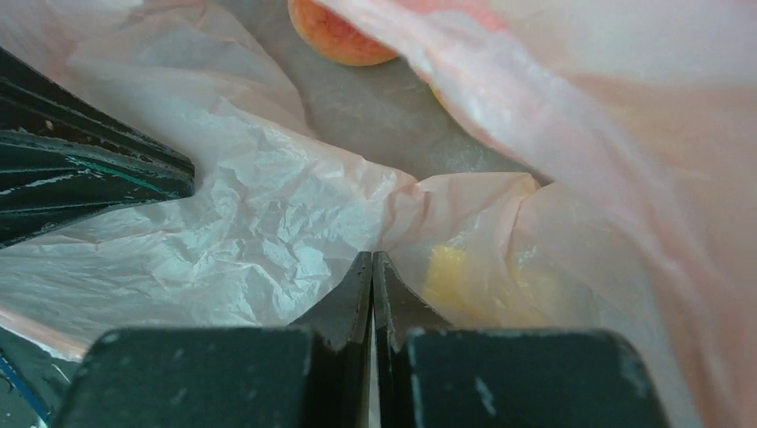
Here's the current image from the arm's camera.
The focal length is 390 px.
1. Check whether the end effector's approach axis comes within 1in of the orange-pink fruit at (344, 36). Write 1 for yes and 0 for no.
0
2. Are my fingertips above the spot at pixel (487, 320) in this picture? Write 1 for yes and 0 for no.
1.
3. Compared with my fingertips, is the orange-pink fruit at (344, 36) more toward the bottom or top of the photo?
Top.
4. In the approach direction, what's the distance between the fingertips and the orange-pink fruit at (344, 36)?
3.6in.
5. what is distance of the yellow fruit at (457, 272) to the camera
6.0in.
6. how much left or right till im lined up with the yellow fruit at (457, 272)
1.3in to the right.
